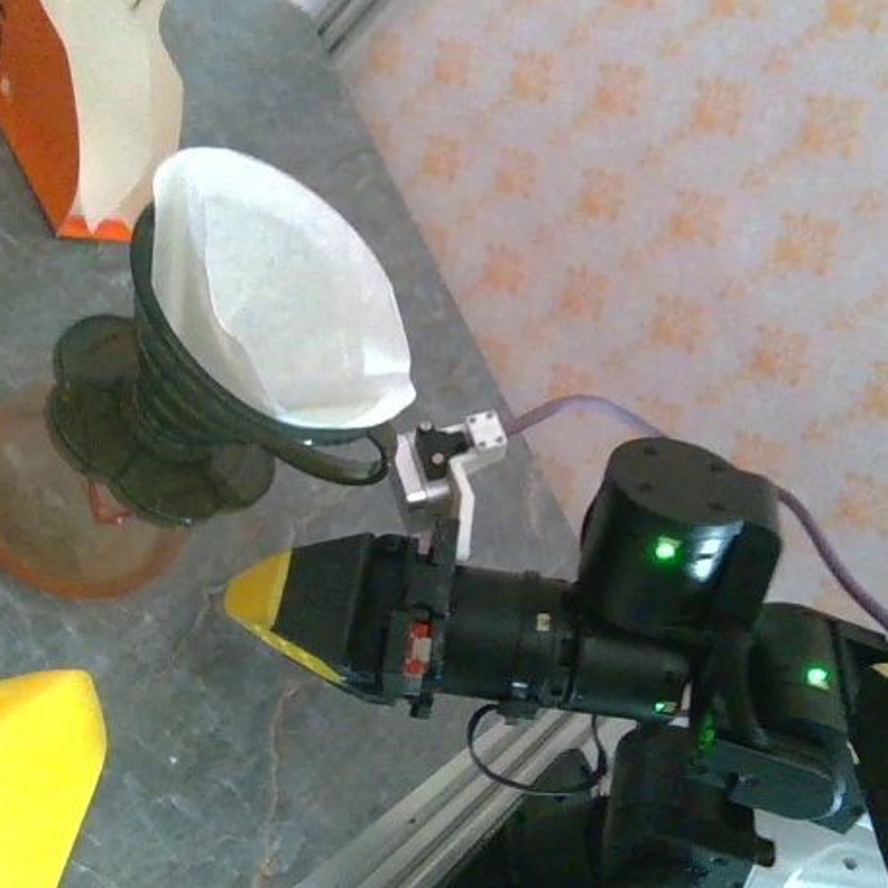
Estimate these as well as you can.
[request] Someone facing the camera is told to glance toward the coffee filter. With 12 o'clock straight ahead, should they glance nearer 9 o'clock or 3 o'clock?
[reply] 3 o'clock
[request] If a curtain were drawn across the photo starting from the left edge, would the dripper be hidden before the centre is?
[reply] yes
